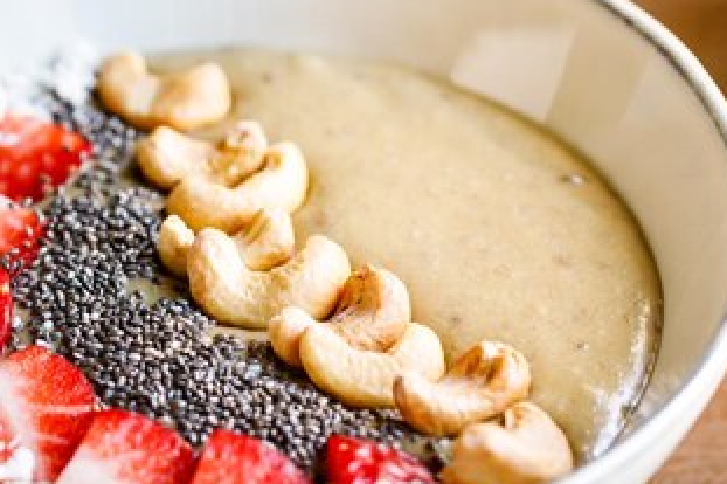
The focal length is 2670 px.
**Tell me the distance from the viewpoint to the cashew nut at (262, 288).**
41.9 cm

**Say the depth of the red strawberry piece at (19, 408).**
39.7 cm

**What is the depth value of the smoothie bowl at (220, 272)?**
42.0 cm

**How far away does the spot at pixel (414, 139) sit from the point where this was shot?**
45.8 cm

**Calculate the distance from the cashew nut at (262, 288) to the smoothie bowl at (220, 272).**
0.7 cm

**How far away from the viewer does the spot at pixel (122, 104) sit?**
46.7 cm

